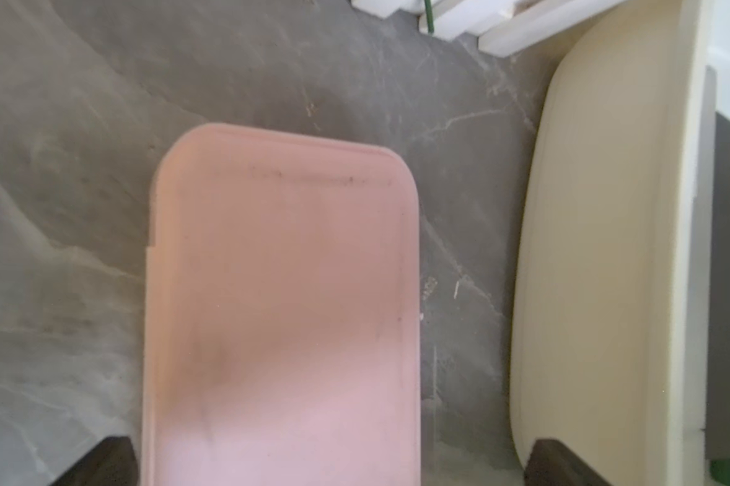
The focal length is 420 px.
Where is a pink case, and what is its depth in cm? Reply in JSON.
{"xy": [281, 368], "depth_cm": 12.2}
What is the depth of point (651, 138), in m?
0.150
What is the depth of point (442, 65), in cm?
19.3
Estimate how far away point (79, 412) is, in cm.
12.4
